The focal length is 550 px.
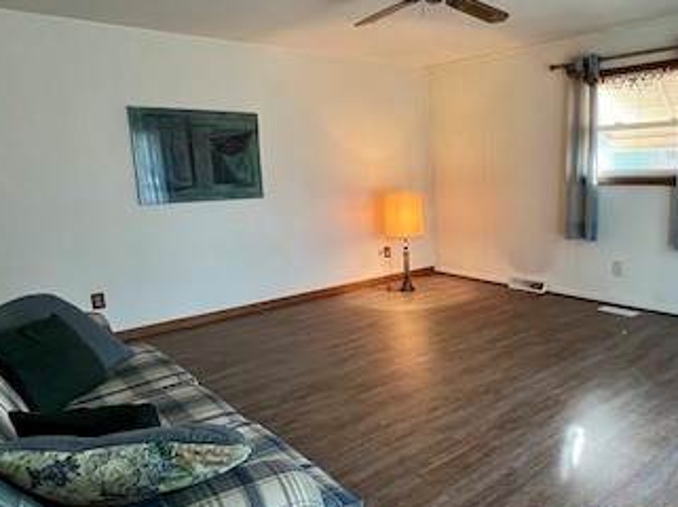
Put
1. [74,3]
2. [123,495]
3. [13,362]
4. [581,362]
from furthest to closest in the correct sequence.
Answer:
[74,3] > [581,362] > [13,362] > [123,495]

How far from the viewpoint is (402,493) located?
6.84ft

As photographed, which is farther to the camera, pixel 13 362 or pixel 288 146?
pixel 288 146

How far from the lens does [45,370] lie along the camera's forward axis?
2349mm

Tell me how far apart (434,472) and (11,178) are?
3.35m

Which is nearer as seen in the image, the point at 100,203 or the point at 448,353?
the point at 448,353

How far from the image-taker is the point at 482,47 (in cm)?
465

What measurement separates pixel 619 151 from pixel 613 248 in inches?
31.0

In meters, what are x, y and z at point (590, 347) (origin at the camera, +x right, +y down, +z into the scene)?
(1.65, 0.62, 3.32)

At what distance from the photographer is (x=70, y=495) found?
125cm

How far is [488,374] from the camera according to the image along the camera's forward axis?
3078 mm

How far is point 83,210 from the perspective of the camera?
14.1 feet

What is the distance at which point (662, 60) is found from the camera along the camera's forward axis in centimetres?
360

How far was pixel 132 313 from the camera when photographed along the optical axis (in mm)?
4520

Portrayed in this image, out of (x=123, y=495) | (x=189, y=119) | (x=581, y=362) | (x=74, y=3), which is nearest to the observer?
(x=123, y=495)

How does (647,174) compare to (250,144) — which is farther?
(250,144)

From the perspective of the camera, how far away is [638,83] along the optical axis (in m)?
3.78

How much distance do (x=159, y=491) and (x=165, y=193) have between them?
3560mm

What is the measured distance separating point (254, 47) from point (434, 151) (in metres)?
2.02

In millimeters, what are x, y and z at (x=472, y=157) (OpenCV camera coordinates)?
(1360, -955, 5339)

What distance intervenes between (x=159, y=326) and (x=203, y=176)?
120cm

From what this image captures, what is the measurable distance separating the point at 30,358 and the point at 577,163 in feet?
12.3

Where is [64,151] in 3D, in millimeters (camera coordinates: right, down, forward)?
(-1747, -677, 4219)
